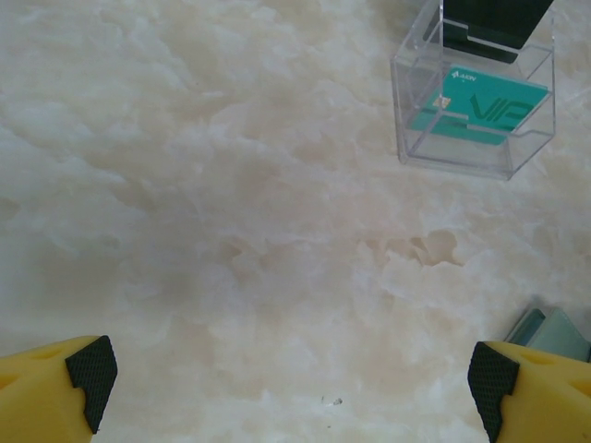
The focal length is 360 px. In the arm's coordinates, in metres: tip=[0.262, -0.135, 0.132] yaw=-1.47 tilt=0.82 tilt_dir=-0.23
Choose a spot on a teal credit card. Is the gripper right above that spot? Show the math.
Teal credit card: at (495, 101)
Where the gripper would land: (221, 346)
Offset right in the image ≈ 0.182 m
Offset up in the image ≈ 0.171 m
Image right, in the arm's axes = (cos(yaw), sin(yaw)) = (cos(-1.47), sin(-1.47)) = (0.101, -0.995)
Image up, in the arm's axes = (-sin(yaw), cos(yaw)) = (0.995, 0.101)
Move = offset right × image right + offset up × image up = 0.182 × (0.101, -0.995) + 0.171 × (0.995, 0.101) = (0.189, -0.164) m
Goal = tip + move = (0.262, -0.135) + (0.189, -0.164) = (0.451, -0.299) m
Length of the move = √(0.189² + (-0.164)²) = 0.250 m
Lined up (within 0.02 m)? 0.250 ≥ 0.02, so no
